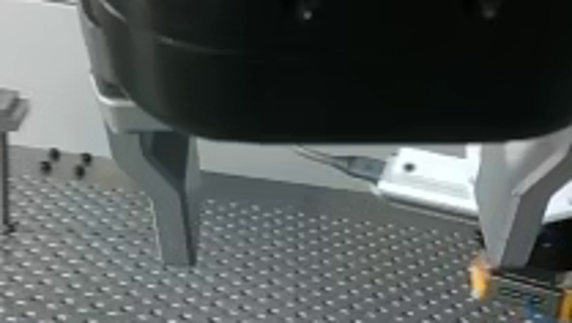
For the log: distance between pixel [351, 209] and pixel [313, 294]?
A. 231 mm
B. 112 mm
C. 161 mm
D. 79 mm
C
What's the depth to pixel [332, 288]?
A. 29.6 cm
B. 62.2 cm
B
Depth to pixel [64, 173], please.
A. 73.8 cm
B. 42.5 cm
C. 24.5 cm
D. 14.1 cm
A
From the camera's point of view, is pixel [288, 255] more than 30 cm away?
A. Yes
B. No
A
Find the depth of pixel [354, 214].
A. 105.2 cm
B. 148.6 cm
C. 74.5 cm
C
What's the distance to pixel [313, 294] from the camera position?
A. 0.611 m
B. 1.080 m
A
